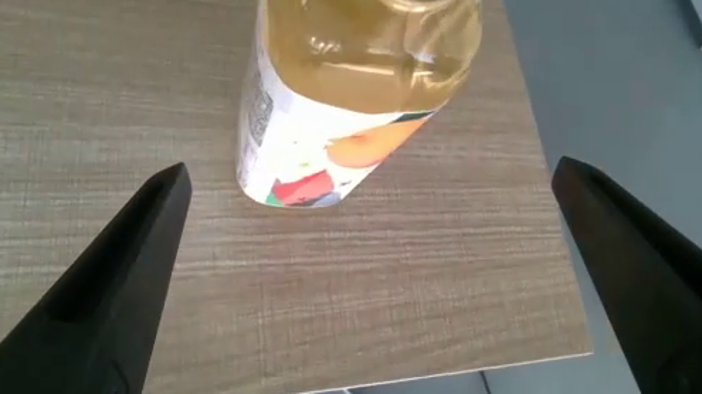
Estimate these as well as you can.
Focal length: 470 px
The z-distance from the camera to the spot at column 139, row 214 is 0.093 m.
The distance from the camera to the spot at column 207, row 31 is 0.257 m.
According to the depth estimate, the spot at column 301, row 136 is 0.151 m from the camera.
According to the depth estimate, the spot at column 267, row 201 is 0.222 m from the camera.
